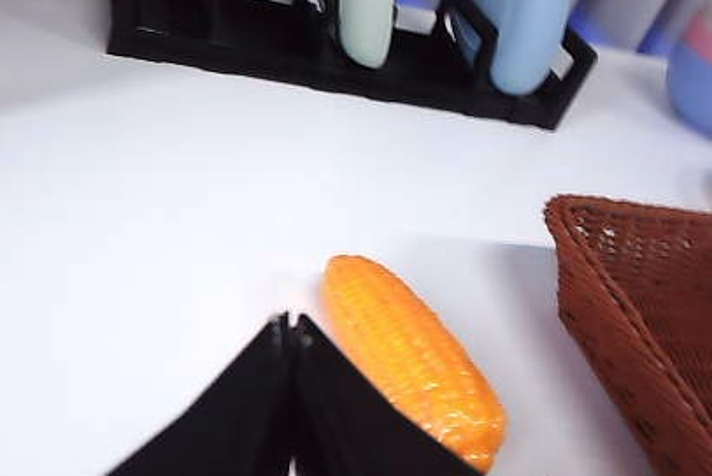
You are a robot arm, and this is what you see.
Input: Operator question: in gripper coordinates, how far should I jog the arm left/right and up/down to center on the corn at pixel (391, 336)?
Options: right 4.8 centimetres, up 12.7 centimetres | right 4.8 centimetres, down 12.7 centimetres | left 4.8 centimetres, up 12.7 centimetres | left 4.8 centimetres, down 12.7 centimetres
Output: right 4.8 centimetres, down 12.7 centimetres
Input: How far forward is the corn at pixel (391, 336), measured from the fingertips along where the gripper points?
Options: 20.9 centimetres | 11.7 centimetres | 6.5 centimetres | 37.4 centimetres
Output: 20.9 centimetres
